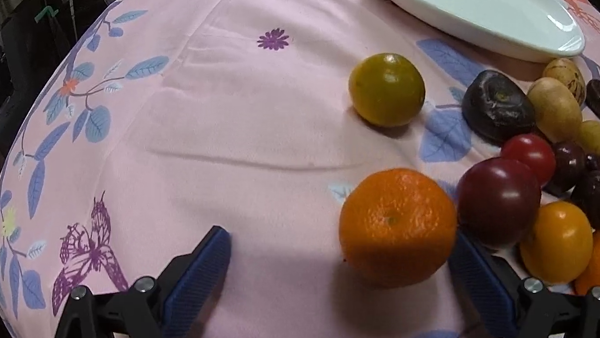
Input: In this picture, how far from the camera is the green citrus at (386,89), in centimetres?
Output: About 12.5 cm
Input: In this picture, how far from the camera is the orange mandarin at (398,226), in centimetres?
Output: About 8.6 cm
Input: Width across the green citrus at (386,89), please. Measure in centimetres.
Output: About 3.8 cm
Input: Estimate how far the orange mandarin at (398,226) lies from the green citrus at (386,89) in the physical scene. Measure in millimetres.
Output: About 66 mm
